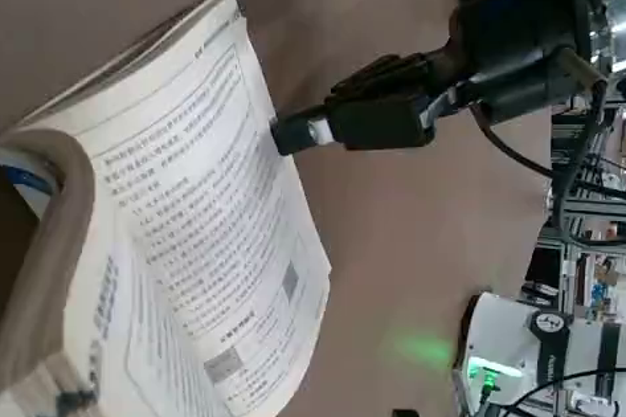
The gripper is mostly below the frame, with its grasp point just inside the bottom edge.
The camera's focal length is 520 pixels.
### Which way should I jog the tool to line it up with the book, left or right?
left

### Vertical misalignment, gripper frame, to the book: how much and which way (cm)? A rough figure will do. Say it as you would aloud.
up by three centimetres

